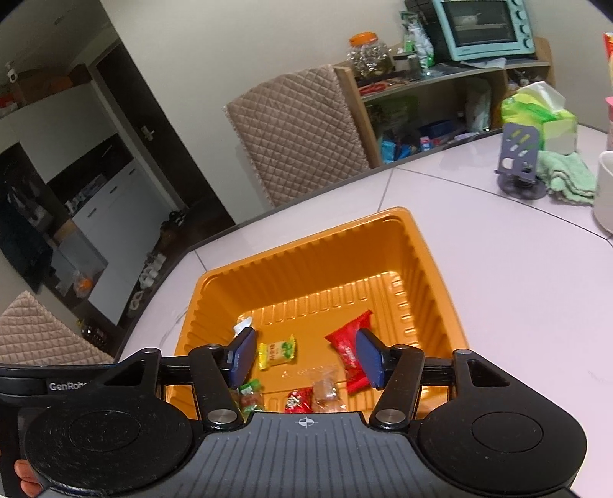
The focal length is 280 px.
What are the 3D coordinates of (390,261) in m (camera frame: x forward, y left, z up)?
(0.319, -0.097, 0.004)

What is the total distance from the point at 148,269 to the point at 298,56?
206.4cm

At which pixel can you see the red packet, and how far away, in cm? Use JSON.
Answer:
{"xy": [346, 343], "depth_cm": 25.2}

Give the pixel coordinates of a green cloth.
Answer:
[563,174]

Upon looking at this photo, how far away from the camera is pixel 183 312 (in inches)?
17.64

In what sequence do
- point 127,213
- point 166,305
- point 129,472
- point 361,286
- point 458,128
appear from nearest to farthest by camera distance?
1. point 129,472
2. point 361,286
3. point 166,305
4. point 458,128
5. point 127,213

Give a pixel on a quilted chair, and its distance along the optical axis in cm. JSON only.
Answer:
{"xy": [299, 134], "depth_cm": 99.7}

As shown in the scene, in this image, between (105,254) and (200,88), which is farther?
(105,254)

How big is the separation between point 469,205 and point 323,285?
0.773 feet

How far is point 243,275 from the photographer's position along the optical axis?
0.352 metres

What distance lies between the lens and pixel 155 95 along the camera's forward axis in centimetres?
101.8

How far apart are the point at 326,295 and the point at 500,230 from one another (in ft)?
0.783

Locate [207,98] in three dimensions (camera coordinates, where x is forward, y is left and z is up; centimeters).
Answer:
(106.8, 44.3, 74.3)

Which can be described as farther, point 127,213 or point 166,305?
point 127,213

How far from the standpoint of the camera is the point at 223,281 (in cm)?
36.2

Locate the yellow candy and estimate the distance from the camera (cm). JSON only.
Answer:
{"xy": [276, 351], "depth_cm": 29.9}

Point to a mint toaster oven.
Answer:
[482,27]

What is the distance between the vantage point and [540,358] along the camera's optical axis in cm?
18.4

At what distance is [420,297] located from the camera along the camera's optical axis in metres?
0.245

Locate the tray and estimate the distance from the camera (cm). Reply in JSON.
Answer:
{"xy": [433, 268], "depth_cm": 22.6}

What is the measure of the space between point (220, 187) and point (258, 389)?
1289 millimetres

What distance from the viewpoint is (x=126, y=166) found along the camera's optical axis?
2359 millimetres

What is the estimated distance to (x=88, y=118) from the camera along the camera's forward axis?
1.884 meters
